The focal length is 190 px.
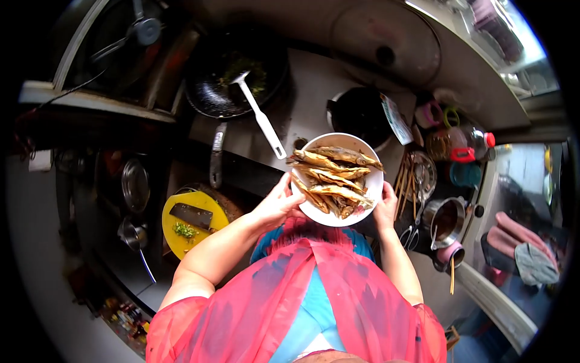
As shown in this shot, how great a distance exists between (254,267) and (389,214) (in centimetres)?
31.3

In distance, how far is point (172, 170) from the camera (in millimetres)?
700

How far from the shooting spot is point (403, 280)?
32.6 centimetres

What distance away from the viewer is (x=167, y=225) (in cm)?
69.0

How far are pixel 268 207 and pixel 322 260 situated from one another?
0.476 feet

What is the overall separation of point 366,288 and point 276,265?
0.138 metres

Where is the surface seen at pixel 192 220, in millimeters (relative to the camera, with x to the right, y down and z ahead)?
(-400, 142, 670)

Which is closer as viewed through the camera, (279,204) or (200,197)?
(279,204)

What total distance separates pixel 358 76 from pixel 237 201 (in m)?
0.635

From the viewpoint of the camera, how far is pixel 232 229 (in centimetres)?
33.7

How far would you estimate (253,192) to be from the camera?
0.707m

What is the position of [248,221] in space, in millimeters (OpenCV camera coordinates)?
(-81, 68, 342)

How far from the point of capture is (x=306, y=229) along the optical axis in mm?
438

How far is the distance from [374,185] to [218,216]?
0.555m

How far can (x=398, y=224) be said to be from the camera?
0.571 meters

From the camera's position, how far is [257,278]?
9.40 inches

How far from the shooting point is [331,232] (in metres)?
0.431

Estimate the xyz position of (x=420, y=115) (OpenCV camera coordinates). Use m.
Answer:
(0.448, -0.246, 0.503)

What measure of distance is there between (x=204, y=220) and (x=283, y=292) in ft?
1.816
